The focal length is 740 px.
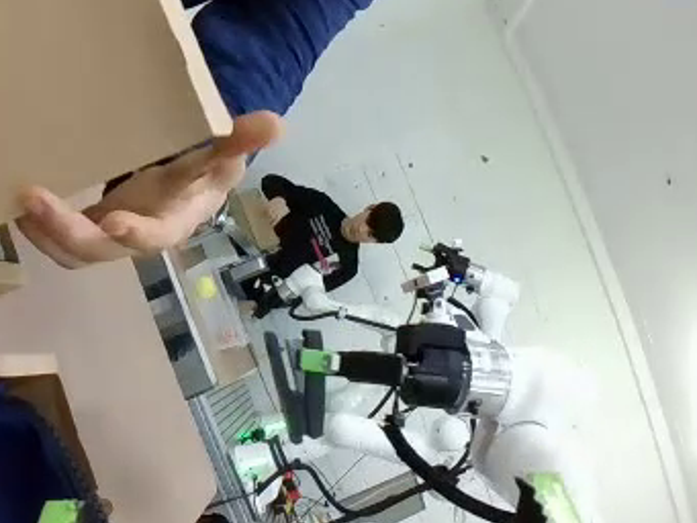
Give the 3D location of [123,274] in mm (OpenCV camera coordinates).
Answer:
(-348, 19, 1116)

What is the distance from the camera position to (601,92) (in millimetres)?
3147

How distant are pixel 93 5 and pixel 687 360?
336.3 centimetres

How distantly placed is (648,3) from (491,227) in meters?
1.390

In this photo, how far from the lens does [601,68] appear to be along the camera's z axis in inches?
120.88

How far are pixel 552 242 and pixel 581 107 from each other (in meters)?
0.686

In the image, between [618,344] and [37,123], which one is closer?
[37,123]

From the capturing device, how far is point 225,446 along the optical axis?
2.054m

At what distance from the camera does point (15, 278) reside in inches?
19.35

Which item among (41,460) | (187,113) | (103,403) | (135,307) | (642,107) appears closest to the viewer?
(187,113)

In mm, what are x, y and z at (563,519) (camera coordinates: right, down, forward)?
(36, 42, 115)

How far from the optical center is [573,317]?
3576mm

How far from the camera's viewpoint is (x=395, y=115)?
3606 mm

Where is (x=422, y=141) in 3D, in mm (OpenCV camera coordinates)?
(366, -587, 3607)

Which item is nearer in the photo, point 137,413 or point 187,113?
point 187,113

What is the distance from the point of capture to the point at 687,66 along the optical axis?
8.228 ft

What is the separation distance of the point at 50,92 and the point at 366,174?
3.261m

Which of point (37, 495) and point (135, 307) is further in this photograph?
point (135, 307)

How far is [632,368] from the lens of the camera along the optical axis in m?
3.562

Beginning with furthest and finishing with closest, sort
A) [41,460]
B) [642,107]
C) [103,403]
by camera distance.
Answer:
[642,107] > [103,403] > [41,460]

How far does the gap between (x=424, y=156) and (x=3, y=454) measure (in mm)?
3289

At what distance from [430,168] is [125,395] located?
9.362 ft

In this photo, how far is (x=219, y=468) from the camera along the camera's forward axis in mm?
2012
